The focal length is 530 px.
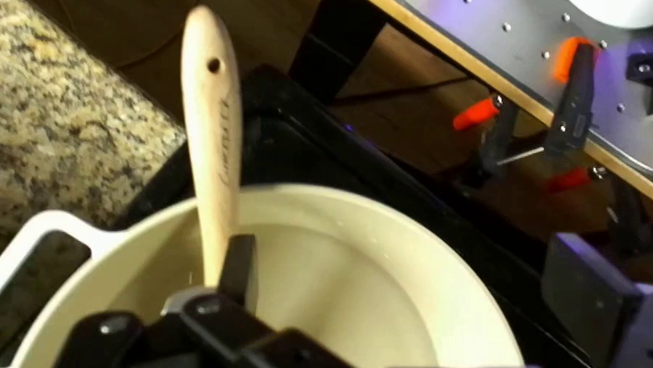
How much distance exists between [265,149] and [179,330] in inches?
10.55

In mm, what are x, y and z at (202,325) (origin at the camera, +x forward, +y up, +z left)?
(107, -29, 25)

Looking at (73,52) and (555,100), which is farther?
(555,100)

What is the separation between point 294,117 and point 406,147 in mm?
1043

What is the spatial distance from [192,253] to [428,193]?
7.65 inches

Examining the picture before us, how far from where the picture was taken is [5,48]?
0.395 m

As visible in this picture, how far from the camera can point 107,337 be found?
0.338 feet

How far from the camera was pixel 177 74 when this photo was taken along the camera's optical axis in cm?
128.2

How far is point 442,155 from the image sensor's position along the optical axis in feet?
4.625

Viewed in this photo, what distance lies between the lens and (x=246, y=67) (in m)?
1.323

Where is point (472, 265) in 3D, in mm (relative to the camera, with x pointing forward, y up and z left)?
(391, -59, -106)

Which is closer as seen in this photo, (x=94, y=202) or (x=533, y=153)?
(x=94, y=202)

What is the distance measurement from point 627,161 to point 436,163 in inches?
37.20

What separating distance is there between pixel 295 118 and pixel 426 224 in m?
0.121

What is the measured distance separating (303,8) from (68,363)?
137.5 cm

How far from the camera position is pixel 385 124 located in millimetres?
1389

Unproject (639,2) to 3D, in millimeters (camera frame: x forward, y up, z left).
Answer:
(416, 135, -234)

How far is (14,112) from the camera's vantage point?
15.33 inches

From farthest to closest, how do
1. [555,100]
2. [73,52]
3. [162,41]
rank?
1. [162,41]
2. [555,100]
3. [73,52]

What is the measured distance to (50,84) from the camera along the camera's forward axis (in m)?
0.398

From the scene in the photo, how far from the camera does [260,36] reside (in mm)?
1344

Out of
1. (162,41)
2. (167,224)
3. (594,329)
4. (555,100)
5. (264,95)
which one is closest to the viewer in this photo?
(594,329)

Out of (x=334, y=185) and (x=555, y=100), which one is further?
(x=555, y=100)
